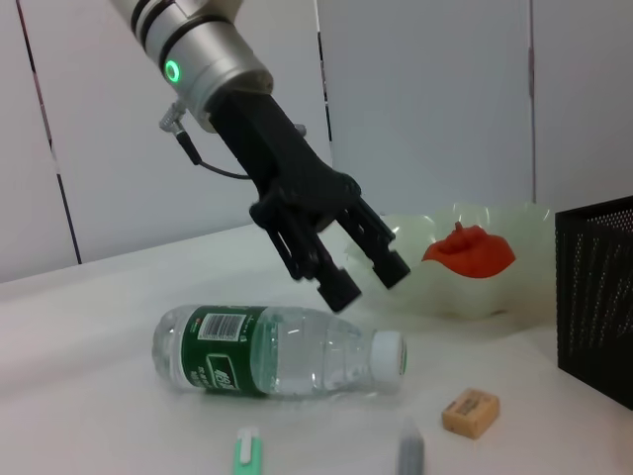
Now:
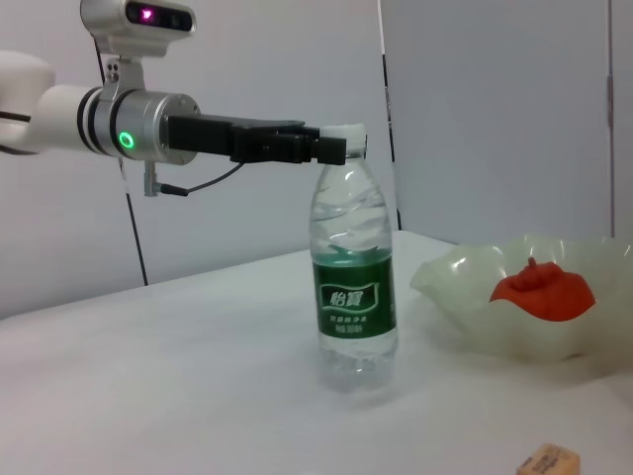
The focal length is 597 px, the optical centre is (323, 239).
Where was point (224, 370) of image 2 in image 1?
hidden
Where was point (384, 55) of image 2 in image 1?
[319, 33]
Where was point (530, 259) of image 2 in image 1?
[457, 224]
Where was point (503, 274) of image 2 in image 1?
[433, 240]
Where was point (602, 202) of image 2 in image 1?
[524, 170]
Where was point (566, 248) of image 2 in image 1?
[490, 215]
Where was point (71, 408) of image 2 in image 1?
[6, 383]
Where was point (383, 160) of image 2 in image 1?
[322, 139]
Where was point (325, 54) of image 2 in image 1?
[260, 29]
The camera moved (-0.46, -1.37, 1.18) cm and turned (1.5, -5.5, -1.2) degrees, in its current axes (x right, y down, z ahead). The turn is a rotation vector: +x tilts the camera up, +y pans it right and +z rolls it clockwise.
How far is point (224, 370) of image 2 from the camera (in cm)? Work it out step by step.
In image 1: hidden, so can't triangulate
Estimated depth ≈ 53.2 cm
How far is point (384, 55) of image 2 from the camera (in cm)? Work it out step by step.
In image 1: (319, 33)
Lens distortion: small
Corrected for the turn = (319, 33) rotated by (-1.5, 5.5, 1.2) degrees = (380, 50)
Shift in y = 50 − 55 = -5 px, too small to triangulate
Estimated depth ≈ 90.5 cm
